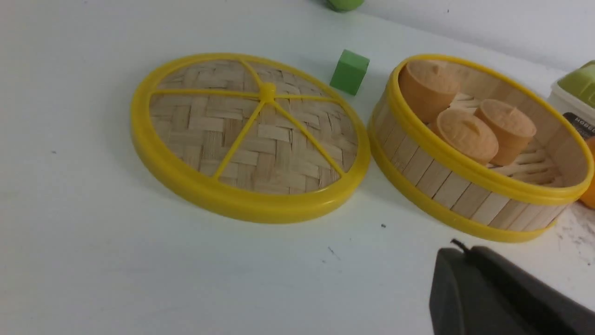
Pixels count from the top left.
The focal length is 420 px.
Operator: checking depth order, pixel [33, 144] or the steamer basket @ [447, 181] nearer the camera?
Robot: Pixel [33, 144]
Operator: camera to the lid @ [250, 135] distance pls
Robot: 347 millimeters
Operator: Quick check: how far is pixel [361, 229] from the lid @ [250, 135]?
Robot: 122 millimeters
Operator: Distance of pixel [361, 229] from the lens?
Robot: 351 millimeters
Operator: I wonder if pixel [27, 228] is further away from the camera than pixel [364, 165]. Answer yes or no.
Robot: No
Operator: Estimate depth: pixel [402, 55].
Robot: 641 millimeters
Operator: Less than 640 millimeters between the lens and pixel [153, 241]? Answer yes or no.
Robot: Yes
Operator: i need the depth for pixel [330, 138]
Robot: 383 millimeters
